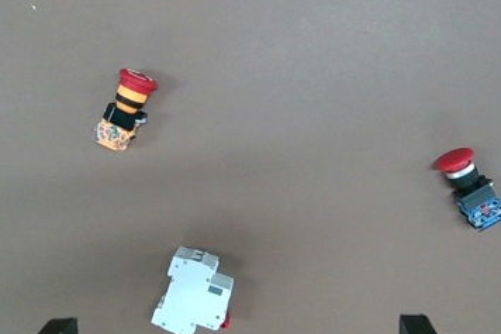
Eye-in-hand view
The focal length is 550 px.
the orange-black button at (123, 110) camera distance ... 52.9 cm
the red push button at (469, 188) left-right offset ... 20.7 cm to the right
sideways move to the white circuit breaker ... 6.7 cm to the left
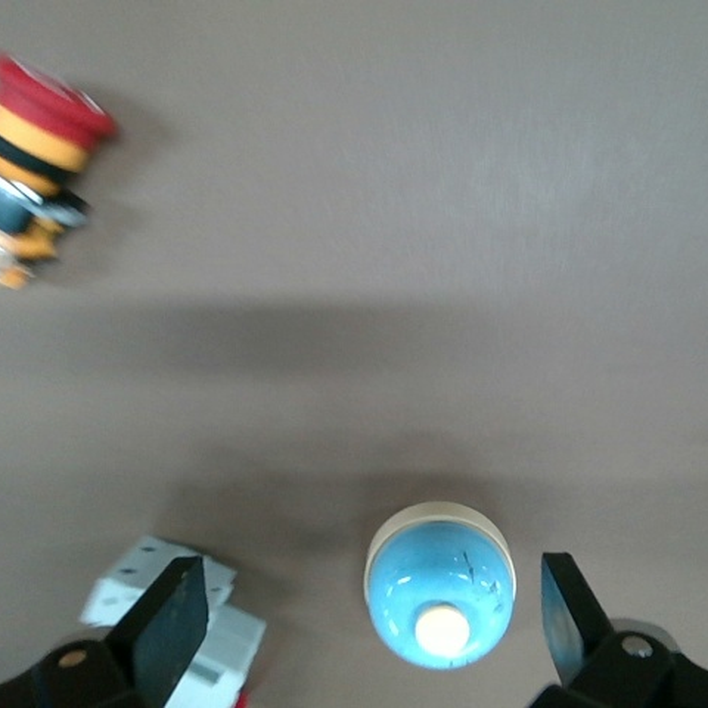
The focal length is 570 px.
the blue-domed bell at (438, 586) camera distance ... 21.2 cm
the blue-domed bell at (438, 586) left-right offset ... 2.2 cm to the right
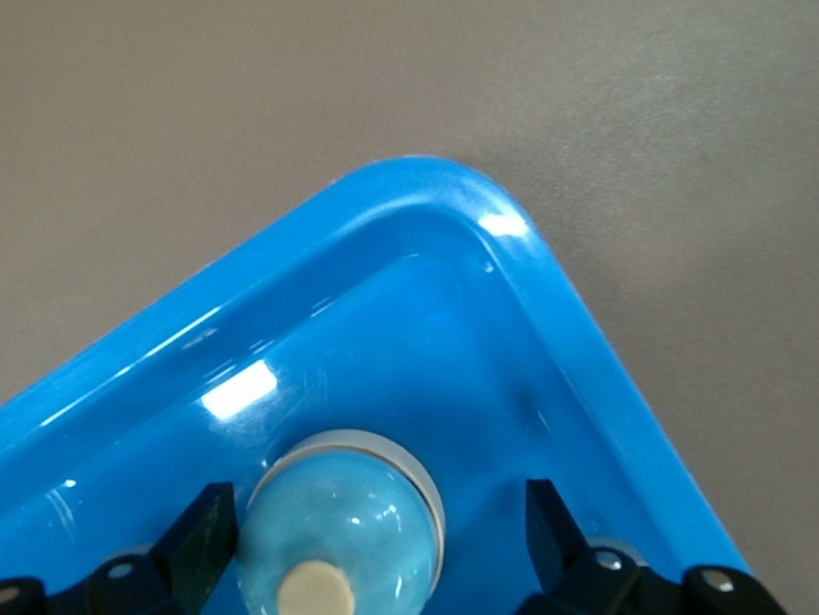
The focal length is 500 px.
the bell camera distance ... 13.2 cm
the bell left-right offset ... 0.7 cm to the left
